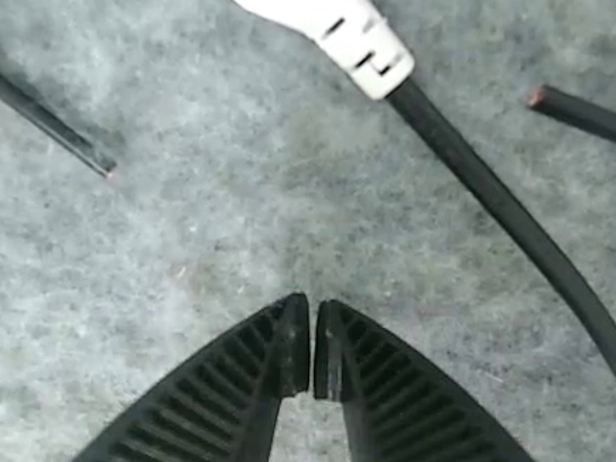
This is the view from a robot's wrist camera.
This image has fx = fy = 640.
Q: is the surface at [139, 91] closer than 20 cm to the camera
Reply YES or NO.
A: YES.
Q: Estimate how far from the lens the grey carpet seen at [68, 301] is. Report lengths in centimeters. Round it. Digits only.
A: 13
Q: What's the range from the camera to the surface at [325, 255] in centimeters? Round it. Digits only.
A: 12
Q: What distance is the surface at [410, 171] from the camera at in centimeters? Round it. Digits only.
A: 11
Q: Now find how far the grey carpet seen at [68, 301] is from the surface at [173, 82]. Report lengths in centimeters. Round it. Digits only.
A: 5
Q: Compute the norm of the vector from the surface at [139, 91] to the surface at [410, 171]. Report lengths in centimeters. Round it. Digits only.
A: 5
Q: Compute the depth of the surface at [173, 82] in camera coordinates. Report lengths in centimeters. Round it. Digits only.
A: 11
